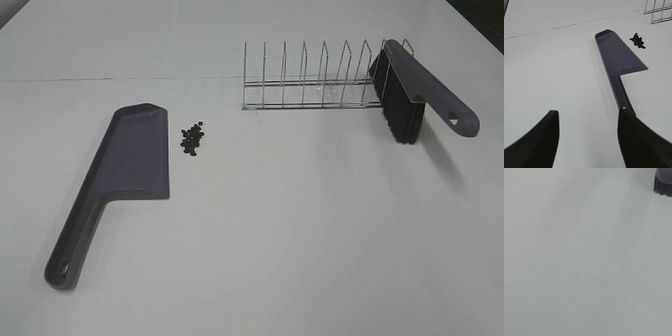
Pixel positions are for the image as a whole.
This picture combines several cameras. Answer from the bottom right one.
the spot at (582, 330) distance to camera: 413 mm
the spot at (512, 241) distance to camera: 504 mm
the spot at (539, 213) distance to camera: 539 mm
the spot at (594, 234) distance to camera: 509 mm
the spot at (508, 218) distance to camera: 532 mm
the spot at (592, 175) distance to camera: 596 mm
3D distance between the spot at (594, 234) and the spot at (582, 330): 140 mm
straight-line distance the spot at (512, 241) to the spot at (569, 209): 90 mm
